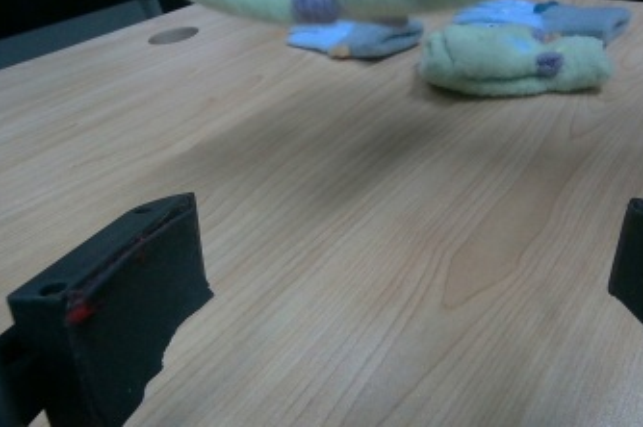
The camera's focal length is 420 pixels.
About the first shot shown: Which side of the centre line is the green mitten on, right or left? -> Right.
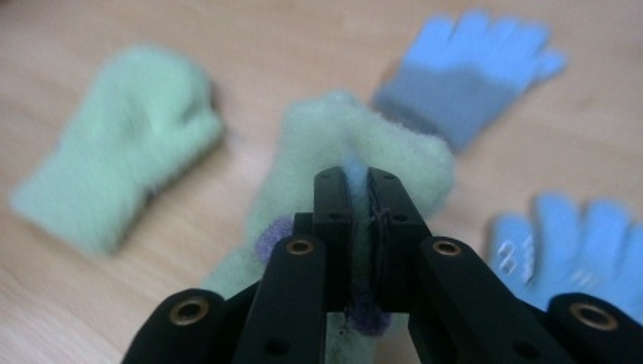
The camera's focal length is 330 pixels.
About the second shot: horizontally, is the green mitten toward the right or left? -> Left.
